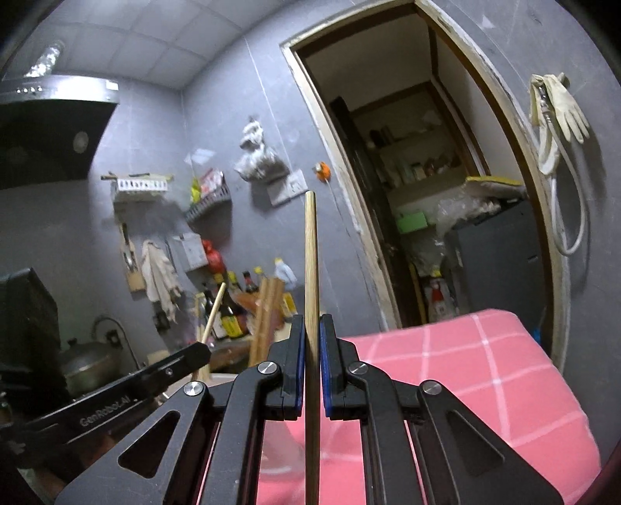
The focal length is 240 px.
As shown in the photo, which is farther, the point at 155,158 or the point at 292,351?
the point at 155,158

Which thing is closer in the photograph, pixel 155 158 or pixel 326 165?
pixel 326 165

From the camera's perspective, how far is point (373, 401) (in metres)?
0.062

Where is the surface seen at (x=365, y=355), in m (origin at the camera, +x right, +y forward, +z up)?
(0.110, 0.427, -0.186)

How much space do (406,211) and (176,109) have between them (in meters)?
1.940

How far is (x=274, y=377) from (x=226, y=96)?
53.19 inches

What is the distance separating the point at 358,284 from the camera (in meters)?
0.856

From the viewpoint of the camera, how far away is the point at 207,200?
0.986 metres

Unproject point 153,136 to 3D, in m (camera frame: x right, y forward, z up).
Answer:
(-0.841, 0.965, 0.667)

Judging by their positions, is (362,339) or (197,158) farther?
(197,158)

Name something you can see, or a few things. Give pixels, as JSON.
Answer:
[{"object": "range hood", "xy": [47, 128]}, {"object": "darker wooden chopstick", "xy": [311, 264]}]

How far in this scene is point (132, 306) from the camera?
0.738 m

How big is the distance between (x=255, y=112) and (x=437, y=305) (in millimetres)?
1666

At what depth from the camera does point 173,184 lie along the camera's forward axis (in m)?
1.050

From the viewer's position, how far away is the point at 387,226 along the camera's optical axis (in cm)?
151.4

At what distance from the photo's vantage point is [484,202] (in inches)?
37.67

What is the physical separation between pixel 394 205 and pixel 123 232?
6.408ft

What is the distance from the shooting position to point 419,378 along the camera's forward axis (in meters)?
0.299
